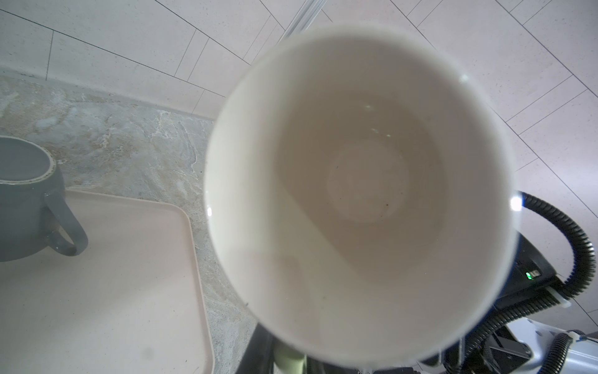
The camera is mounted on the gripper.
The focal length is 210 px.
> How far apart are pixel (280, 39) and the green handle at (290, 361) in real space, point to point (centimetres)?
~76.4 cm
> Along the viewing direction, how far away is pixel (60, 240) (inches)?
~9.3 in
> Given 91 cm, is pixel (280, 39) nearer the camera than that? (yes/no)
yes
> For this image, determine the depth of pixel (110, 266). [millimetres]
~273 mm
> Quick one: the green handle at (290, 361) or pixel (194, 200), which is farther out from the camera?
pixel (194, 200)
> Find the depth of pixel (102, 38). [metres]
~0.389 m
